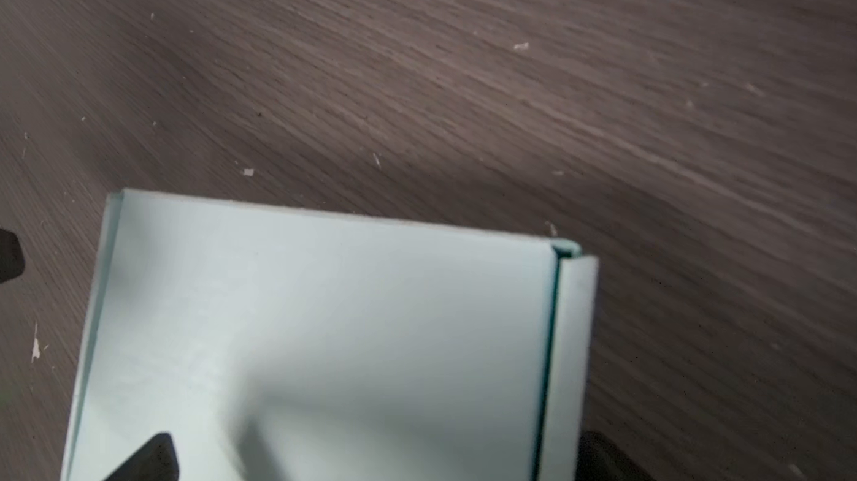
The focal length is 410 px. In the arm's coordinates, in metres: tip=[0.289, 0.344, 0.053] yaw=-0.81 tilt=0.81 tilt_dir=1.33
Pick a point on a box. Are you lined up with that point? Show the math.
Box: pixel (353, 363)
Going straight down, the gripper lands at: (372, 453)
Offset right in the image ≈ -0.001 m
Offset up in the image ≈ 0.019 m
Image right, in the arm's axes = (cos(yaw), sin(yaw)) = (cos(-0.81), sin(-0.81)) = (0.689, -0.724)
Image up, in the arm's axes = (-sin(yaw), cos(yaw)) = (0.724, 0.689)
Move = offset right × image right + offset up × image up = -0.001 × (0.689, -0.724) + 0.019 × (0.724, 0.689) = (0.013, 0.014) m
New position = tip + move = (0.289, 0.344) + (0.013, 0.014) = (0.302, 0.358) m
Length of the move = √(0.013² + 0.014²) = 0.019 m
Lined up (within 0.02 m)? 0.019 < 0.02, so yes
